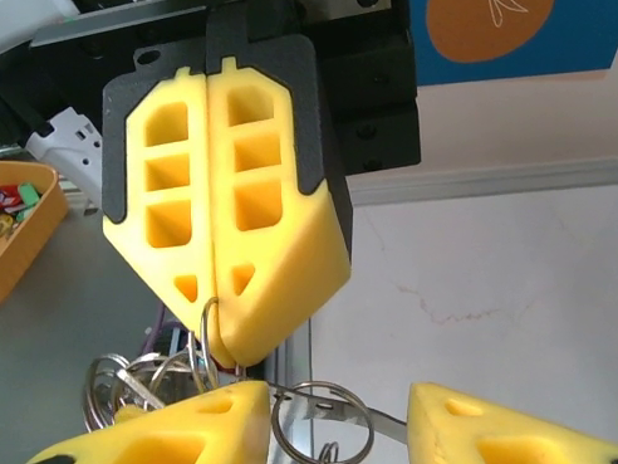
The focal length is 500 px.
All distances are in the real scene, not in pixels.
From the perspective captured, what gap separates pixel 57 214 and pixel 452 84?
61.8cm

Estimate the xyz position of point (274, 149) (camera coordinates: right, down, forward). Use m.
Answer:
(-0.007, -0.018, 0.108)

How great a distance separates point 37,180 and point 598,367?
0.821 meters

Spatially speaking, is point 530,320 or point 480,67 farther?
point 480,67

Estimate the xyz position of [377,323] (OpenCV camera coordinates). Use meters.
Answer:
(0.084, 0.112, 0.600)

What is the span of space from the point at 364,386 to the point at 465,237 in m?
0.257

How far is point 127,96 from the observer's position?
116 millimetres

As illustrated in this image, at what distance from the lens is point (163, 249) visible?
0.103 meters

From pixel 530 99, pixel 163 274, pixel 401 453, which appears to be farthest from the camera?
pixel 530 99

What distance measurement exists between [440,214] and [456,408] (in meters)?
0.650

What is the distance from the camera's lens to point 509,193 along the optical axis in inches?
28.43

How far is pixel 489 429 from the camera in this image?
71 mm

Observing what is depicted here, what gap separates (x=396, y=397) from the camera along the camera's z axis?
0.537m

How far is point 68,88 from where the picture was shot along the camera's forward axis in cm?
14.0

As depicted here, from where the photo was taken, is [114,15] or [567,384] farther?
[567,384]

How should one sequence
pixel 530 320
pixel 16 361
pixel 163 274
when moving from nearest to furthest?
pixel 163 274, pixel 530 320, pixel 16 361

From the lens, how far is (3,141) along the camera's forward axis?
40.2 centimetres

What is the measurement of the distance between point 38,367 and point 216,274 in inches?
24.42

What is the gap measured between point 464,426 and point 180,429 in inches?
1.63

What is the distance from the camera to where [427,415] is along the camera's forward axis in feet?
0.247

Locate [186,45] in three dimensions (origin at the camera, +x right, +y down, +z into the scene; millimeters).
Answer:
(-30, -46, 122)

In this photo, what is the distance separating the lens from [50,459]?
0.214 ft

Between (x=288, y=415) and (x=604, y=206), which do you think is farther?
(x=604, y=206)
